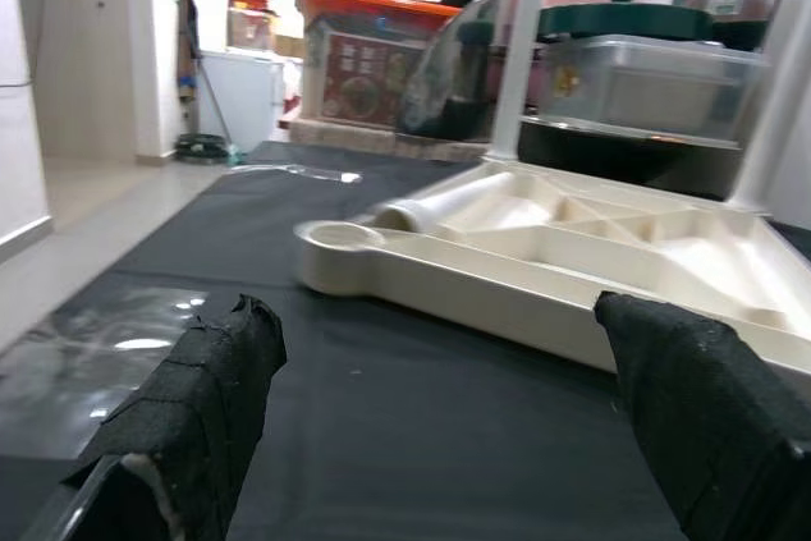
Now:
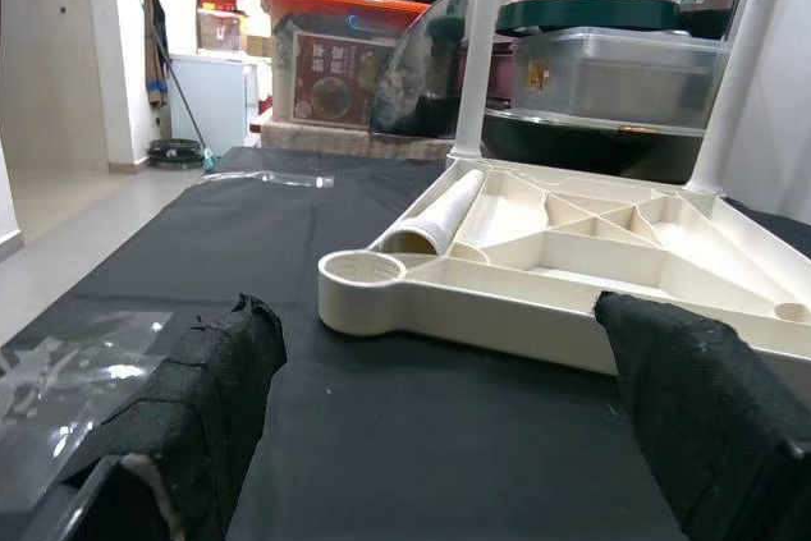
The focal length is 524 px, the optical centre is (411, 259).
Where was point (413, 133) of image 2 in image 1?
[438, 135]
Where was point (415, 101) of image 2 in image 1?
[441, 104]
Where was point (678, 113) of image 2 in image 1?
[708, 124]
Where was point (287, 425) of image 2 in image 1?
[315, 401]
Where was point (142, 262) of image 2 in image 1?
[176, 244]
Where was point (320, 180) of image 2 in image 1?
[347, 176]
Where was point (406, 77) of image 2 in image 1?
[434, 79]
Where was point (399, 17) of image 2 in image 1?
[430, 20]
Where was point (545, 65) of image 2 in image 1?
[574, 72]
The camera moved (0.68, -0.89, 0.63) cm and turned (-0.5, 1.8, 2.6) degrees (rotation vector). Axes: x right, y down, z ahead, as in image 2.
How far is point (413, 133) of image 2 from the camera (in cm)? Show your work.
In image 1: (438, 135)
Lens distortion: small
Corrected for the turn = (438, 135) rotated by (0.5, -1.8, -2.6) degrees = (416, 130)
Shift in x = 416 - 413 = 3 px, too small to triangulate
Estimated depth ~ 120.6 cm
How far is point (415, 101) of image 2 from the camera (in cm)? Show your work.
In image 1: (441, 104)
Lens distortion: small
Corrected for the turn = (441, 104) rotated by (0.5, -1.8, -2.6) degrees = (417, 98)
Shift in y = 98 - 101 = -3 px, too small to triangulate
Estimated depth ~ 118.9 cm
